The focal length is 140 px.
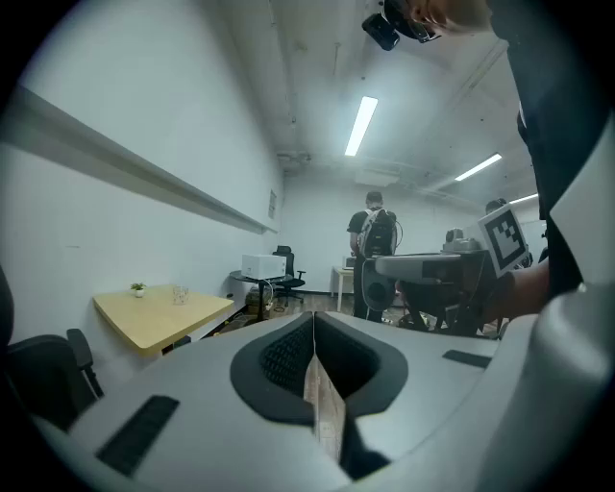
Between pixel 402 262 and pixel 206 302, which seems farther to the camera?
pixel 206 302

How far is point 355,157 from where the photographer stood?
254.8 cm

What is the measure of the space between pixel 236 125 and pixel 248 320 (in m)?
2.39

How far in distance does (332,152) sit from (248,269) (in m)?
2.65

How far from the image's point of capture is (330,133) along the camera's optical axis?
2.08m

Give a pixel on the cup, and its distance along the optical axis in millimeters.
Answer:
[179,294], 574 millimeters

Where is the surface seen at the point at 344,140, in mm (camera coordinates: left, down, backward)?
(-629, -1865, -2223)

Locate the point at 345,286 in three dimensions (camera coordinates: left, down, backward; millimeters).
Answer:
(-861, 991, -3312)

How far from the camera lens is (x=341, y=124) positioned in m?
1.86

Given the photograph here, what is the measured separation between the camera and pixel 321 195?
11.316ft

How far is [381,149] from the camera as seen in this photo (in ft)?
7.58

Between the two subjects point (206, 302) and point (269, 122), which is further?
point (269, 122)

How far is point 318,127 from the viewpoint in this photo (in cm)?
196.0

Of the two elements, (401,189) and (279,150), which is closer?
(279,150)

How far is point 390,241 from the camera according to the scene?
48.48 inches

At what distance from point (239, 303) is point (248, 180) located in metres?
1.74

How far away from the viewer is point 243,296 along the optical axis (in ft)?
6.83

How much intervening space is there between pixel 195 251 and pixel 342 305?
8.473 feet
